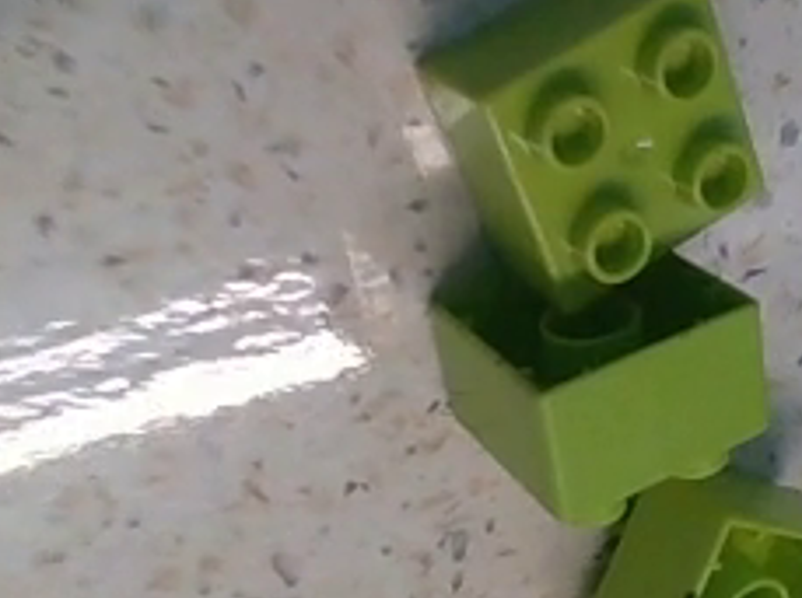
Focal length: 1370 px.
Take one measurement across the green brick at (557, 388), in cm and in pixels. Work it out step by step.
Actual size ≈ 4.2 cm
Endpoints: (446, 388), (765, 388)
Size in the image = 765 - 446 = 319 px
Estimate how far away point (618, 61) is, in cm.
15.9
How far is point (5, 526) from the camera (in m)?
0.166
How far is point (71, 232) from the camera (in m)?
0.156
